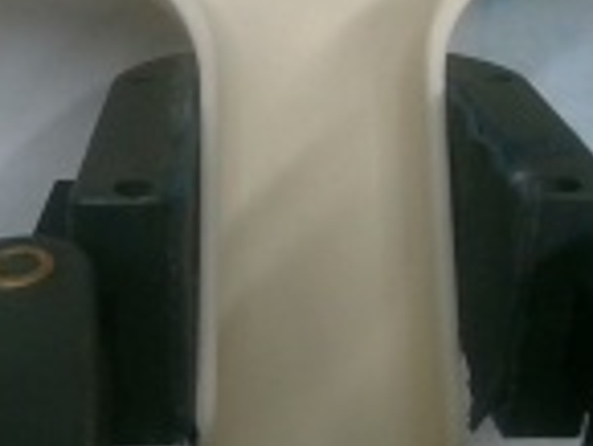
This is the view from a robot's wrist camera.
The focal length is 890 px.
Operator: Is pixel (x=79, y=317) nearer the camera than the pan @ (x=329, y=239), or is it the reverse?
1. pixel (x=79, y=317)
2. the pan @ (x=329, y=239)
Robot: 1
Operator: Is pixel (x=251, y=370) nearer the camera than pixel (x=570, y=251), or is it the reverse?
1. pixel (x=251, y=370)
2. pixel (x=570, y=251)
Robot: 2
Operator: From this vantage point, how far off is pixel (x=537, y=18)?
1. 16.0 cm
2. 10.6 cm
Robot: 2
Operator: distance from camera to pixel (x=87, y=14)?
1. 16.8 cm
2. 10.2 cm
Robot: 2
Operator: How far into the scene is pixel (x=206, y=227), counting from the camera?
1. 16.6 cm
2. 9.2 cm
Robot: 2
